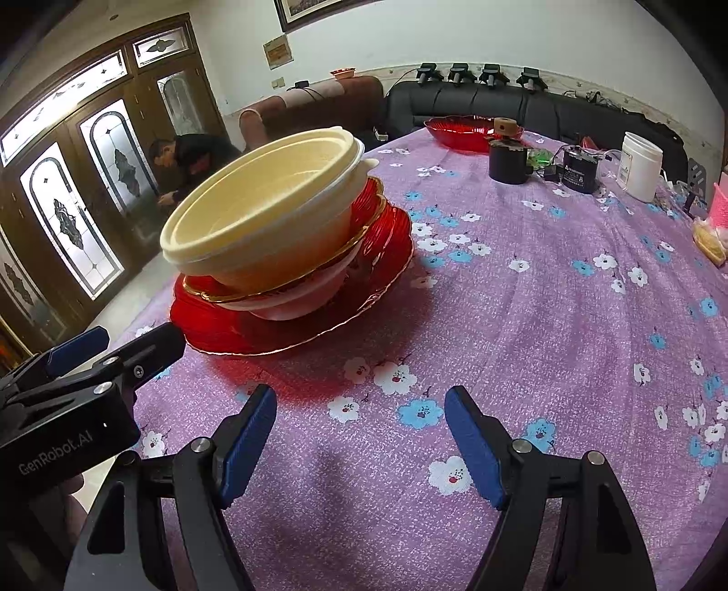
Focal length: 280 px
camera depth of the surface at (395, 464) - 12 cm
Distance (the surface at (368, 302), the surface at (482, 396)) - 8 cm
which nearer the surface at (366, 513) vs the surface at (413, 368) - the surface at (366, 513)
point-to-point distance the surface at (366, 513)–the surface at (395, 464) - 3 cm
